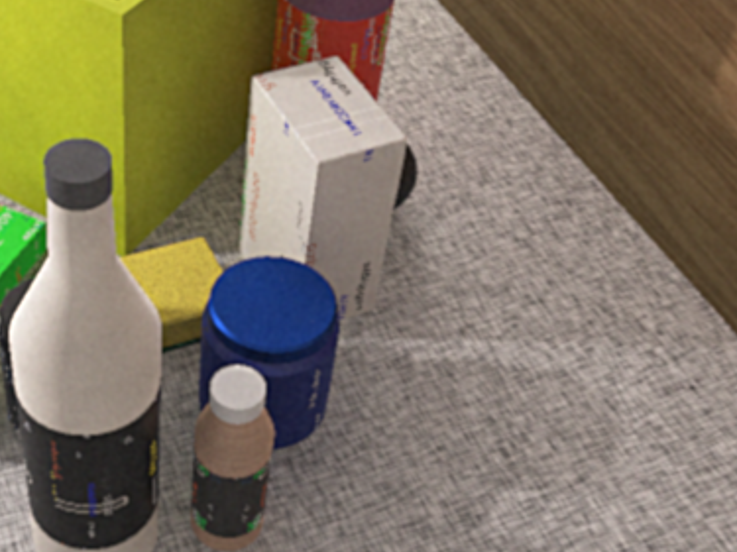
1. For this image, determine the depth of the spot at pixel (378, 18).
From the lens, the spot at pixel (378, 18) is about 88.5 cm away.
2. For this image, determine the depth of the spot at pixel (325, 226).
From the lens, the spot at pixel (325, 226) is about 79.2 cm away.
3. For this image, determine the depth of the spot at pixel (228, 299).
From the lens, the spot at pixel (228, 299) is about 74.1 cm away.
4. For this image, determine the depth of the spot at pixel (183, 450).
From the lens, the spot at pixel (183, 450) is about 78.4 cm away.
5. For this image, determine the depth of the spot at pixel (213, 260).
From the lens, the spot at pixel (213, 260) is about 85.9 cm away.
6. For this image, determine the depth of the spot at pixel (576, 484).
From the lens, the spot at pixel (576, 484) is about 80.9 cm away.
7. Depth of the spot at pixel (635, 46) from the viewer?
The image puts the spot at pixel (635, 46) at a depth of 112.5 cm.
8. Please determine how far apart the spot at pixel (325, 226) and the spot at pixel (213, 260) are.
In the real scene, the spot at pixel (325, 226) and the spot at pixel (213, 260) are separated by 10.9 cm, point to point.
